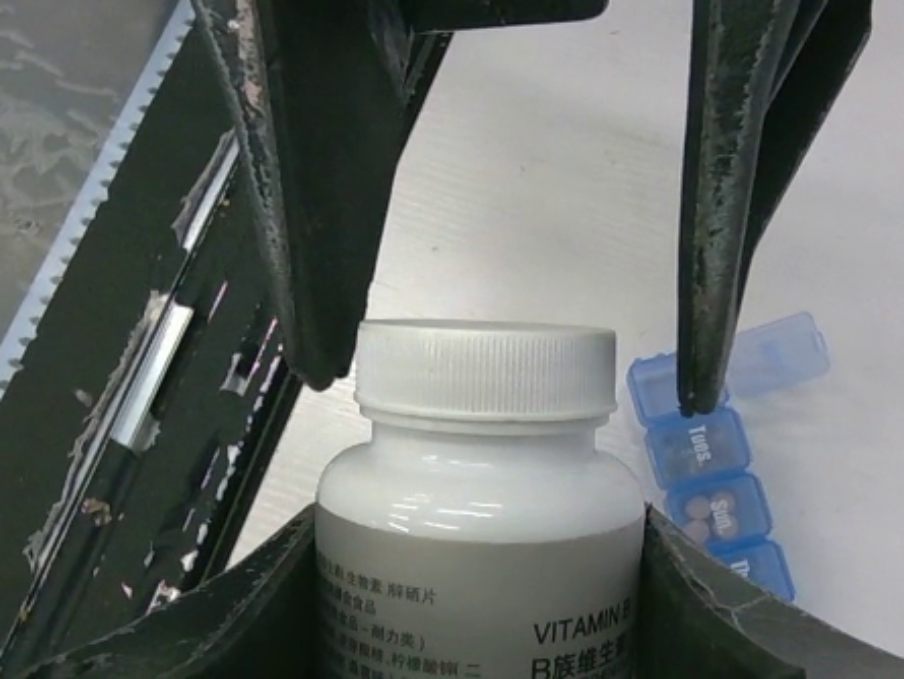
- Okay, and how long is the white round cap? Roughly is fine.
- The actual length of the white round cap is close to 36mm.
- width of the white round cap? Roughly is fine.
- The physical width of the white round cap comes out to 13mm.
